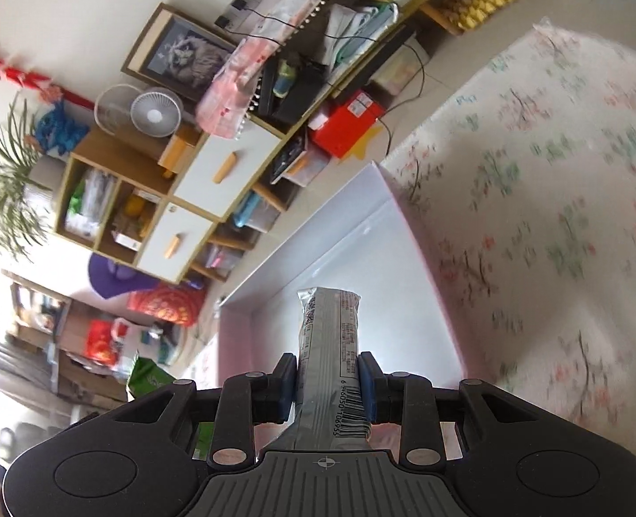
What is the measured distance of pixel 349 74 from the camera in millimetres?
835

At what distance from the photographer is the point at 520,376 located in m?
0.15

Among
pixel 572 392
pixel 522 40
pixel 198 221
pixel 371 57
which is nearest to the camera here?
pixel 572 392

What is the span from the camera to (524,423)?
0.06m

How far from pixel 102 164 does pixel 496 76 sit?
1077mm

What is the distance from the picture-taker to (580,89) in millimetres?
169

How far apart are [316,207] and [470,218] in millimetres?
831

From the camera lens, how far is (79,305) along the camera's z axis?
162.7 cm

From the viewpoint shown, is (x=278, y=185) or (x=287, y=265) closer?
(x=287, y=265)

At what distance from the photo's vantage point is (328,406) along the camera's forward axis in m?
0.10

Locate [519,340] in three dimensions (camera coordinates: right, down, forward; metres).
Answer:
(0.116, 0.045, 0.161)

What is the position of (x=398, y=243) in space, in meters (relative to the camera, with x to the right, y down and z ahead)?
(0.066, -0.012, 0.265)

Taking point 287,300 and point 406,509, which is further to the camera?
point 287,300

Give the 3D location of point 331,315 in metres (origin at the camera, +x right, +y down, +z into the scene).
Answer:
(0.005, 0.023, 0.131)

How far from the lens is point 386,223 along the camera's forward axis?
28.4cm

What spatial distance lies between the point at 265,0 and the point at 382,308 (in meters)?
1.08

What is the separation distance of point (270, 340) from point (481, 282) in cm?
23.1

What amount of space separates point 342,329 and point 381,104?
3.192 feet

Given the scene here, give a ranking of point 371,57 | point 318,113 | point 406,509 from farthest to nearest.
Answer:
point 318,113
point 371,57
point 406,509

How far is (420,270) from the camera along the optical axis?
23.8 cm

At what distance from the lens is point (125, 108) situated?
37.32 inches

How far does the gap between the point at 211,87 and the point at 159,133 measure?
0.784ft

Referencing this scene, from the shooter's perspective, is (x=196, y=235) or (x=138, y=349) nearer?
(x=196, y=235)
